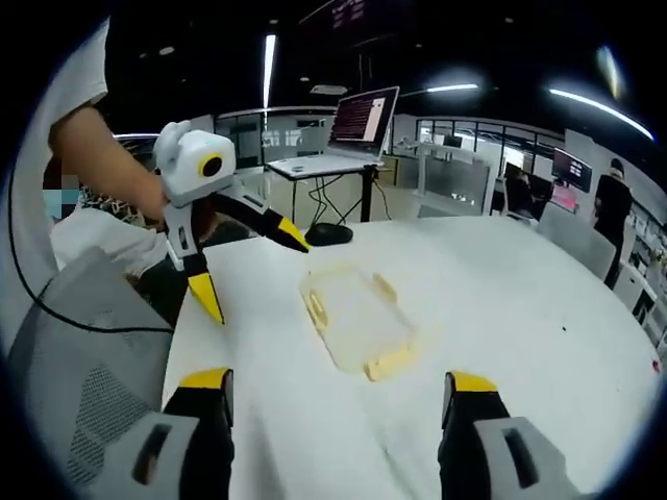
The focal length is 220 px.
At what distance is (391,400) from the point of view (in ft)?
0.580

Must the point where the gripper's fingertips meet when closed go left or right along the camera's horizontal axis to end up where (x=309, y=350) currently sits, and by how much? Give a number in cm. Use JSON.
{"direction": "left", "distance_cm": 4.0}

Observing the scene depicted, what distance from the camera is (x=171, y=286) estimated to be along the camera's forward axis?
20.87 inches

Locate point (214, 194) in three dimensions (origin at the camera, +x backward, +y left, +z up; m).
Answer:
(-0.210, 0.134, 0.080)

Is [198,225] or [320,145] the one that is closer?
[198,225]

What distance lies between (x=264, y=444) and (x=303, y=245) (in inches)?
8.29

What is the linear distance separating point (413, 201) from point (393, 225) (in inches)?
30.57

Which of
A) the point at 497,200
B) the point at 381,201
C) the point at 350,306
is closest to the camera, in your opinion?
the point at 350,306

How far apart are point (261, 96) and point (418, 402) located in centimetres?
575.5

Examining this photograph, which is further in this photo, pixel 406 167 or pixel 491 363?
pixel 406 167

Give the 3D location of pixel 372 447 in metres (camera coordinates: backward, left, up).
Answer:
(-0.138, -0.032, -0.154)

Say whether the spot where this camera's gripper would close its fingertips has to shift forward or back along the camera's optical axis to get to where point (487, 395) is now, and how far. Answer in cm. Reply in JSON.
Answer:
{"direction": "back", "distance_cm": 5.9}

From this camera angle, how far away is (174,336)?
0.230 meters

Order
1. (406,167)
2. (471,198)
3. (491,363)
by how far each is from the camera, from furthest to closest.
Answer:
1. (406,167)
2. (471,198)
3. (491,363)

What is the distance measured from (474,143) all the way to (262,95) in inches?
195.64

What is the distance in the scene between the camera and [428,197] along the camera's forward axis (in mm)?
1126

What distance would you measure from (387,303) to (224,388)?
24.8cm

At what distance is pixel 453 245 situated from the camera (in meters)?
0.455

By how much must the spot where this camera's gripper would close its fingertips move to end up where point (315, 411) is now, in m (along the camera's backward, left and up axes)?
(-0.042, 0.029, -0.079)

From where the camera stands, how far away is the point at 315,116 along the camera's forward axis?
4214 millimetres

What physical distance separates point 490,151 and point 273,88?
16.214 feet

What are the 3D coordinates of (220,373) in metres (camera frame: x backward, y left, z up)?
(-0.093, 0.059, -0.056)

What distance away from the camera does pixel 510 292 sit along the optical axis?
0.990ft

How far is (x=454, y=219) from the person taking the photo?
612 mm

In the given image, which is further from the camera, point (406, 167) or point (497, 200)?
point (406, 167)

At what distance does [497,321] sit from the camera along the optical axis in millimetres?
249

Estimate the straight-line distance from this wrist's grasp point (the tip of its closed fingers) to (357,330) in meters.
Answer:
0.132
